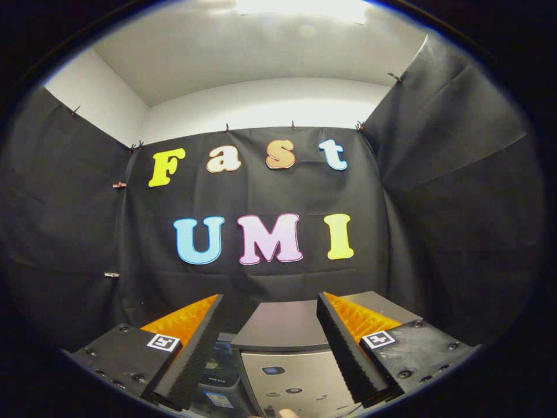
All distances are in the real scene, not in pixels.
1. need distance point (329, 231) to point (383, 223)
~13.6 inches
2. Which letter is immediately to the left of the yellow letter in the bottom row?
The pink M
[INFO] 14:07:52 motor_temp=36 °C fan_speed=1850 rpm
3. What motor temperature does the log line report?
The log line reports a motor temperature of 36 °C.
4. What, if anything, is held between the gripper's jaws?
The gripper isn't holding anything; its jaws are open.
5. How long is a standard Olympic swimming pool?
50 metres
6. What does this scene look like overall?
A fisheye view shows a room corner hung with dark cloth, with colourful letters arranged in two rows on it. A gripper with two black and orange jaws reaches in from the bottom, and a pale ceiling with a bright light is visible above.
